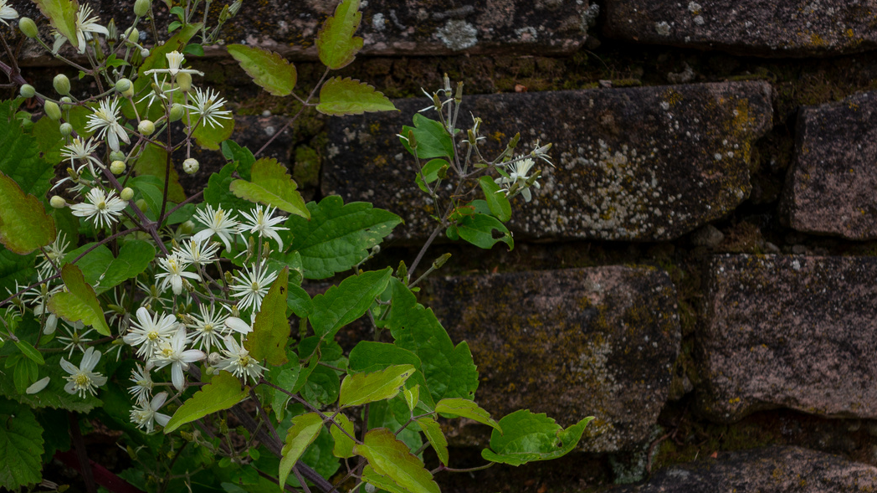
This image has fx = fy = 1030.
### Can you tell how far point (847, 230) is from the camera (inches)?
18.6 in

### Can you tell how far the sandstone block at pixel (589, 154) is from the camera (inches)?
17.9 in

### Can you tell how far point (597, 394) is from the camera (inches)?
17.9 in

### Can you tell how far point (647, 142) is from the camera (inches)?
18.0 in

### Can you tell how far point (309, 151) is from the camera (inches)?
17.8 in

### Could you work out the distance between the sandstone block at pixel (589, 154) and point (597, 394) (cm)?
10.6 cm

